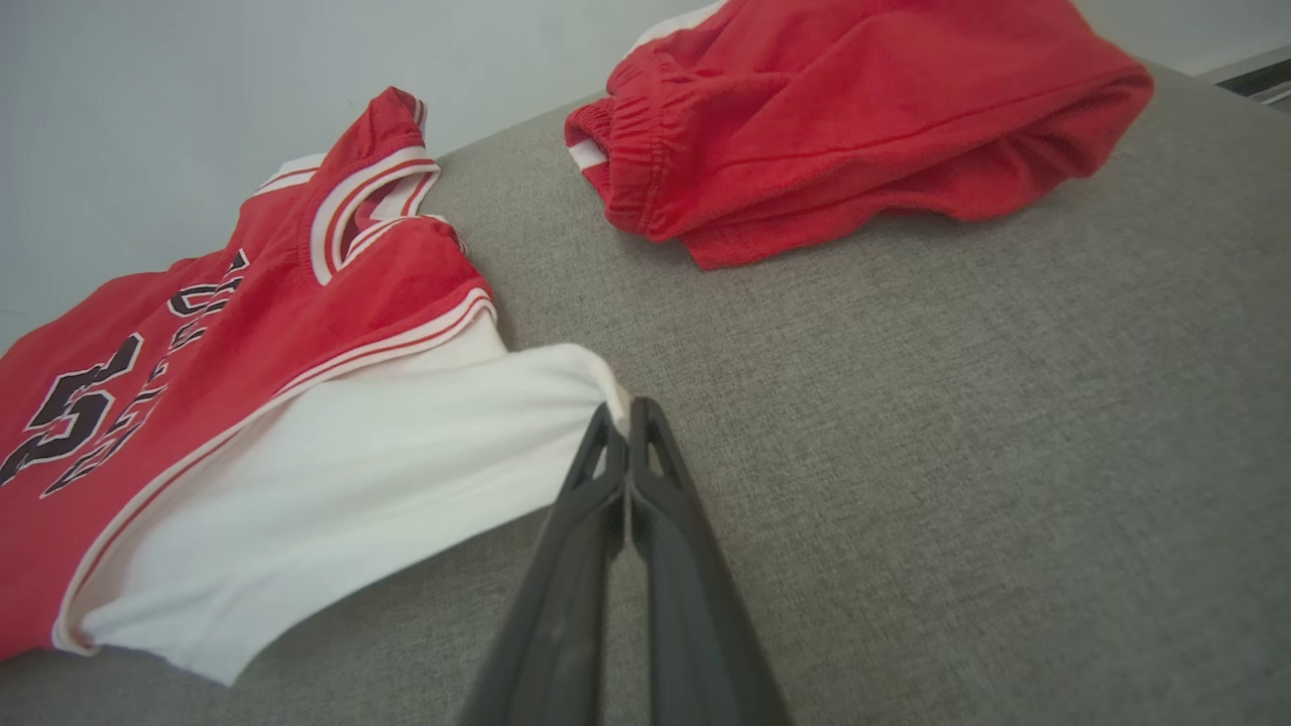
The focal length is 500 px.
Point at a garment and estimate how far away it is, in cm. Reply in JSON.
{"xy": [795, 117], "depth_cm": 14.4}
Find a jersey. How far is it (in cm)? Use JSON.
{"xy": [338, 288], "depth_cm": 18.5}
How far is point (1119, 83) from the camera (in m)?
0.127
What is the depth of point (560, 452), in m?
0.134
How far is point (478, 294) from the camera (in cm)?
18.2
